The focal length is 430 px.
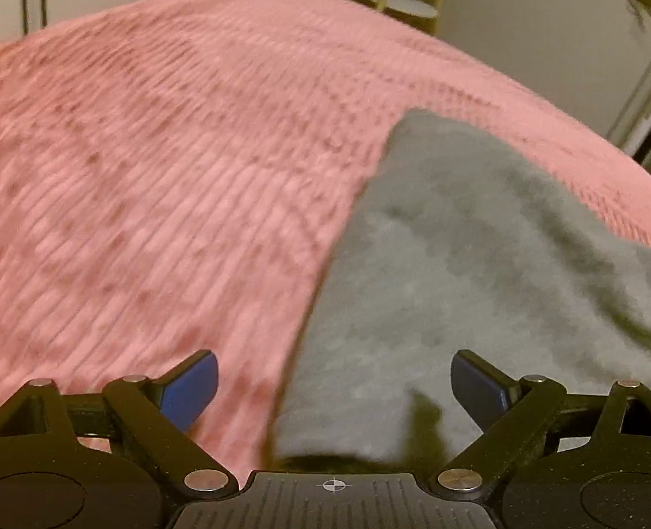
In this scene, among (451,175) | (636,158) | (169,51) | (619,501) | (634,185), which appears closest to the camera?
(619,501)

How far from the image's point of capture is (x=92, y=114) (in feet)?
1.024

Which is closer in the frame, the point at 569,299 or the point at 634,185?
the point at 569,299

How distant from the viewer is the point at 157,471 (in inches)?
2.54

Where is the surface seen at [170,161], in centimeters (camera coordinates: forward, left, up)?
(30.4, 11.7, 7.8)

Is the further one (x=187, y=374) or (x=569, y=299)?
(x=569, y=299)

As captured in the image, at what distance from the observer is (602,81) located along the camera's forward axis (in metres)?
1.439

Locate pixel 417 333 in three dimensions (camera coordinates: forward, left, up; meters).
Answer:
(0.201, -0.044, -0.033)

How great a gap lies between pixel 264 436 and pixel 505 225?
0.181 m

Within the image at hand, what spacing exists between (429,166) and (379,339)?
0.390 feet

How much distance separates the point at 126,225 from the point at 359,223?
14.7 cm

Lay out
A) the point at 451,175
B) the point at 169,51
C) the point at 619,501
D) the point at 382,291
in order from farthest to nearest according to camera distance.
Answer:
1. the point at 169,51
2. the point at 451,175
3. the point at 382,291
4. the point at 619,501

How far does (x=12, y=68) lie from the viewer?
332 millimetres

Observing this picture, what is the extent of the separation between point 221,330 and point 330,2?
621 millimetres

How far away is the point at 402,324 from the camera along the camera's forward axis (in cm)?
20.3

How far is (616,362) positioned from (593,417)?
15.7 centimetres

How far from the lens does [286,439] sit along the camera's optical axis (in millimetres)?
161

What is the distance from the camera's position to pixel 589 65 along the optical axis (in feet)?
4.717

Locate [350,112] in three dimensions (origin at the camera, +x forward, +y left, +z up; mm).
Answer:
(399, -24, 147)

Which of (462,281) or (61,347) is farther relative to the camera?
(462,281)

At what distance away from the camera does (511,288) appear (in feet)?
0.751

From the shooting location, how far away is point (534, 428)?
7.4 cm
